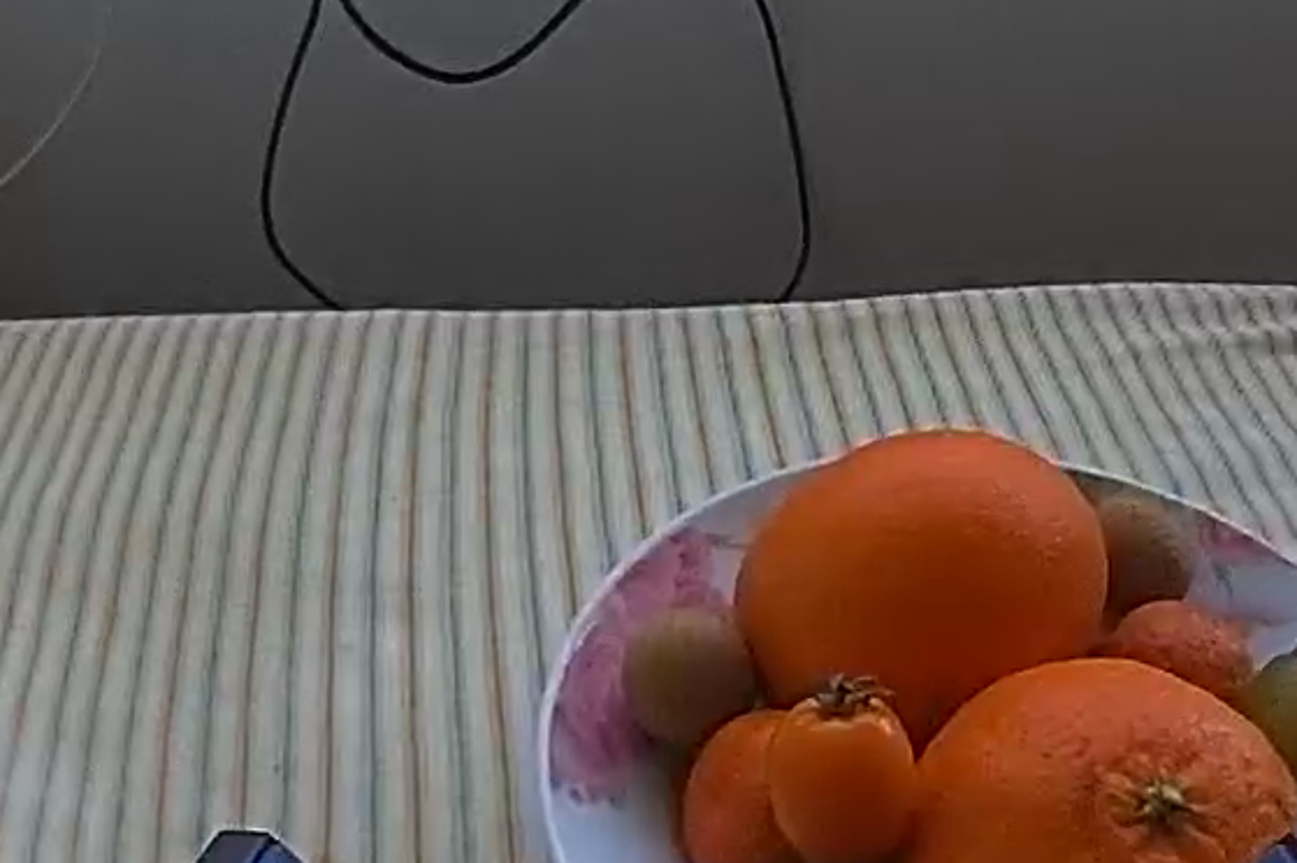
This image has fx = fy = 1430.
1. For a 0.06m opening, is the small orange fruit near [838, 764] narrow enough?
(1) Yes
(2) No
(1) Yes
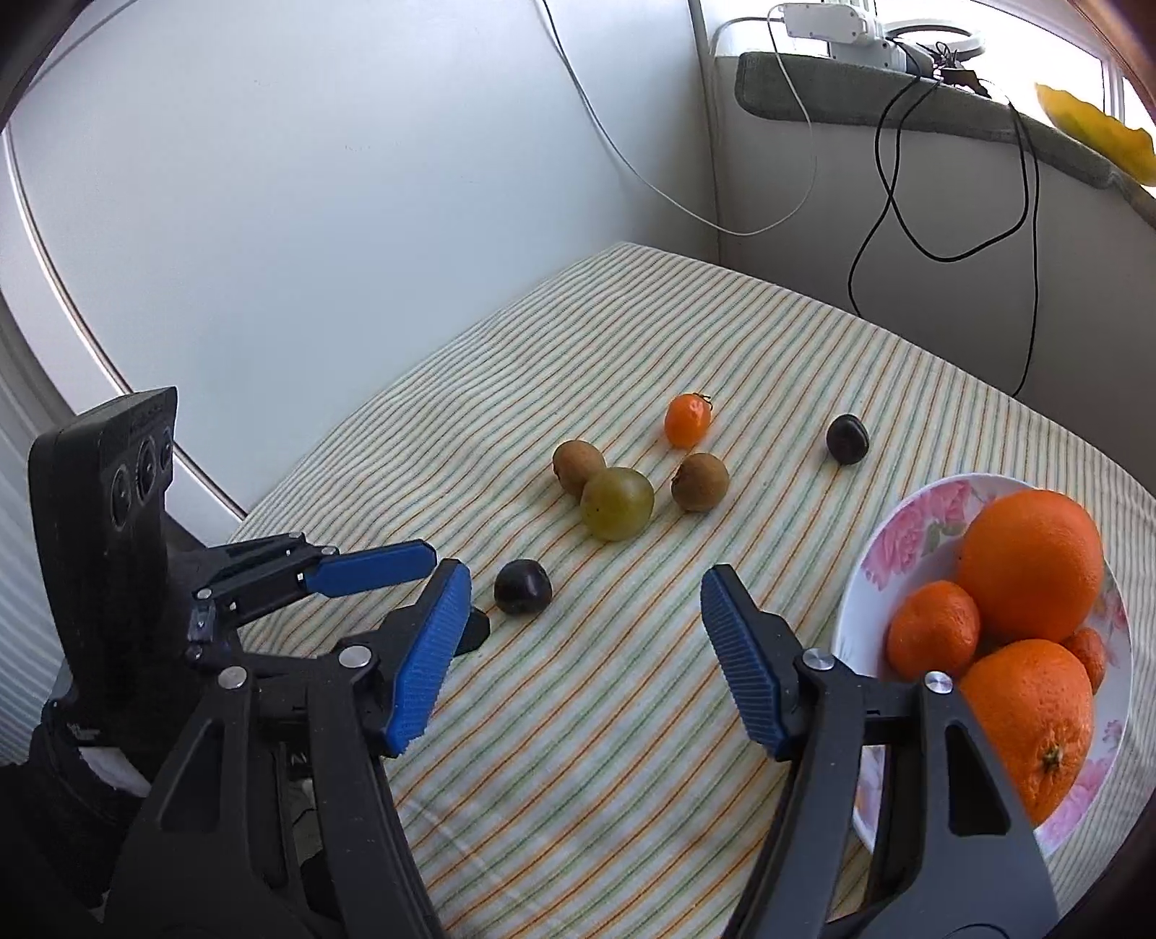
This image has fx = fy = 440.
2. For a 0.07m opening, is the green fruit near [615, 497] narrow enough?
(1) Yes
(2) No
(1) Yes
